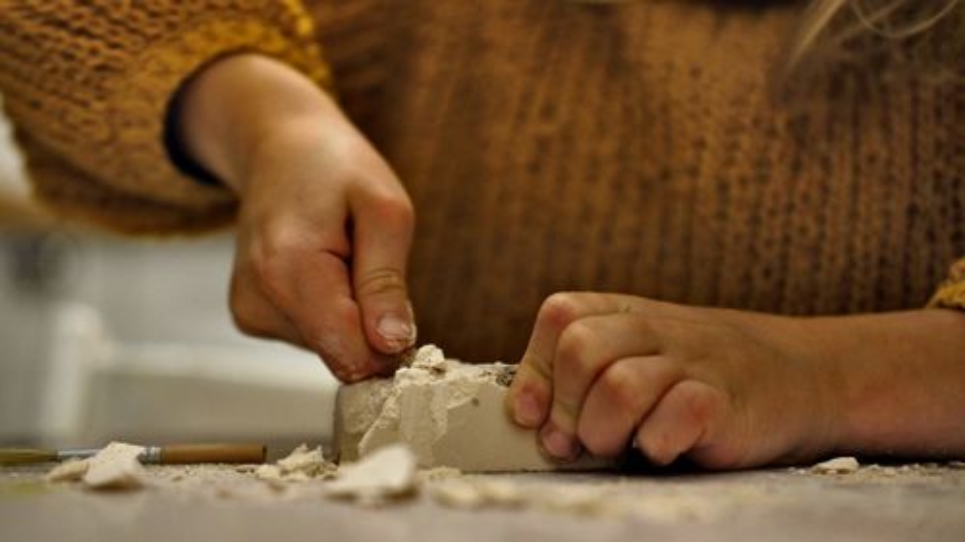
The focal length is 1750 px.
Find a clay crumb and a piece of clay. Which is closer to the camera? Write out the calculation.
Clay crumb: pixel (377, 477), depth ~ 45.7 cm
Piece of clay: pixel (441, 417), depth ~ 53.8 cm
Compare the depths: 45.7 < 53.8
Closer: clay crumb
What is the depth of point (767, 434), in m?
0.532
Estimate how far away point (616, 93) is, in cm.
74.8
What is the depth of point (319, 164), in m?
0.617
